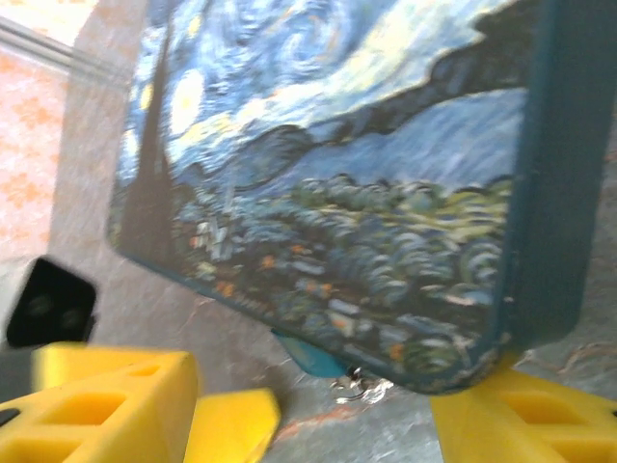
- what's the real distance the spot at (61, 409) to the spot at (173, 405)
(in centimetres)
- I'd say 2.1 cm.
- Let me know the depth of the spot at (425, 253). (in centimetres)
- Approximately 6.7 cm.
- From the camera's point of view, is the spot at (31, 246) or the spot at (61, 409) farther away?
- I'd go with the spot at (31, 246).
